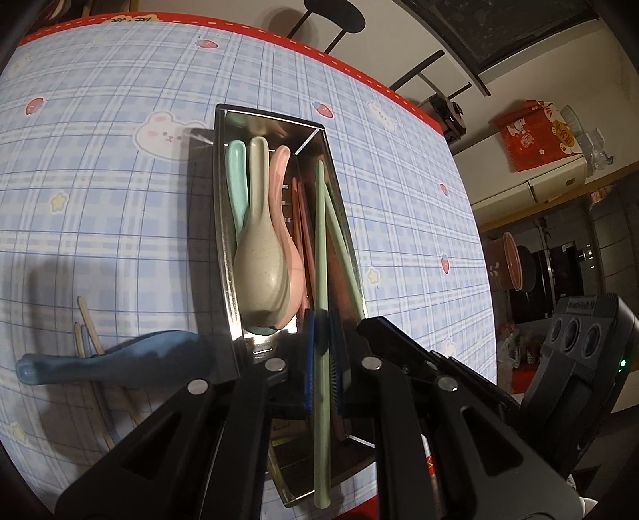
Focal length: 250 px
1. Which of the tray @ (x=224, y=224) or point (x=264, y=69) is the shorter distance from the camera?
tray @ (x=224, y=224)
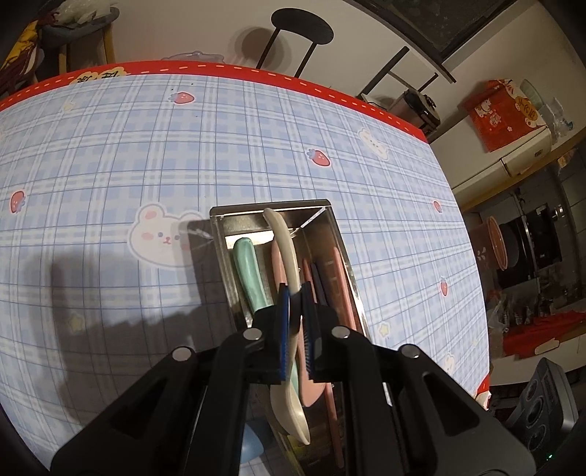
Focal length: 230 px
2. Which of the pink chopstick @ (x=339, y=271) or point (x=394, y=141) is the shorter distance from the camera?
pink chopstick @ (x=339, y=271)
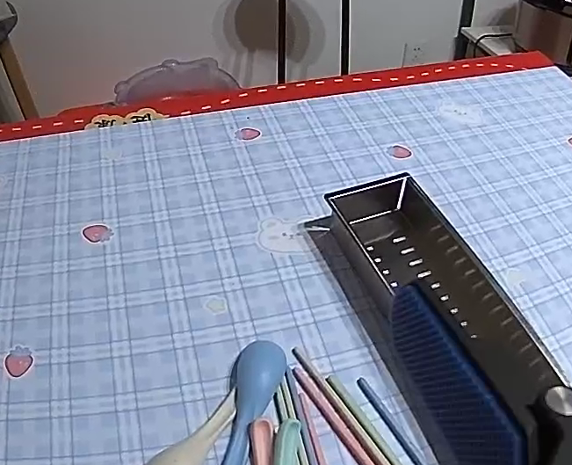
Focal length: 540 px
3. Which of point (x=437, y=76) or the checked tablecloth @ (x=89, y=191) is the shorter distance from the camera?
checked tablecloth @ (x=89, y=191)
